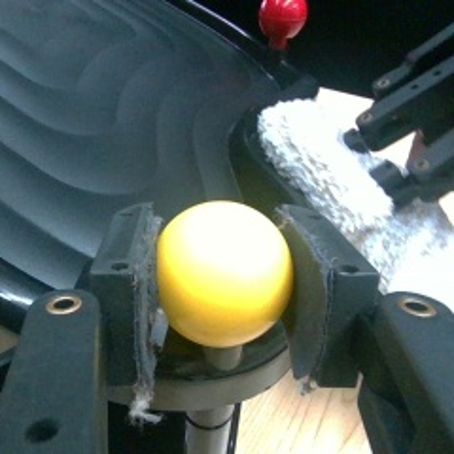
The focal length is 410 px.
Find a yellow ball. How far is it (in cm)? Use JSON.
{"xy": [224, 261], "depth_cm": 8.2}
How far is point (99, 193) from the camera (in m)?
0.152
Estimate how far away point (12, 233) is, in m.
0.124
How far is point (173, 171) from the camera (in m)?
0.179
